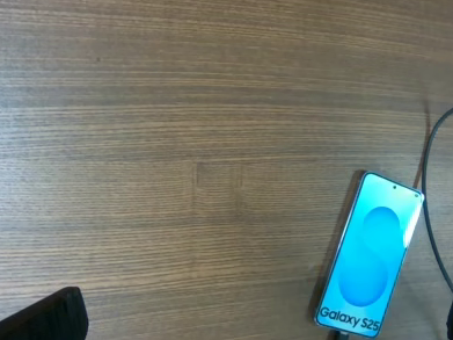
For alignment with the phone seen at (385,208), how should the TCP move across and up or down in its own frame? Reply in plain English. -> To center the phone seen at (385,208) on the tool axis, the gripper moves 106 mm right and 110 mm down.
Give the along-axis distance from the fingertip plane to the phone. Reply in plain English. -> For the fingertips to be even with the phone, the arm must advance 230 mm.
